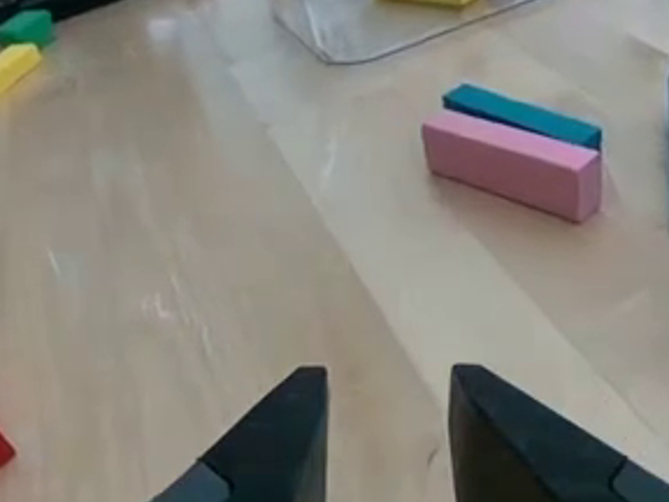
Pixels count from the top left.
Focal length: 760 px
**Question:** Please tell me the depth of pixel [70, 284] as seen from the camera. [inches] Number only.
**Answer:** 12.8

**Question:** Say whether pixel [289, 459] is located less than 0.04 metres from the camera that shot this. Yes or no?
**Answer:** no

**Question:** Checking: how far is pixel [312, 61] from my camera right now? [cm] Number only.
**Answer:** 44.7

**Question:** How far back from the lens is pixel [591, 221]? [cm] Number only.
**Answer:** 28.4

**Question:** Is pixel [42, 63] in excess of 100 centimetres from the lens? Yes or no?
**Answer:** no

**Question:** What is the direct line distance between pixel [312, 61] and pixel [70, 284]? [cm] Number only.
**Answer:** 20.3

